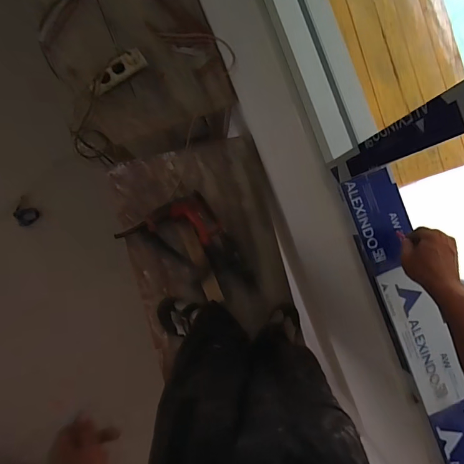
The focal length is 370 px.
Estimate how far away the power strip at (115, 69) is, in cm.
111.2
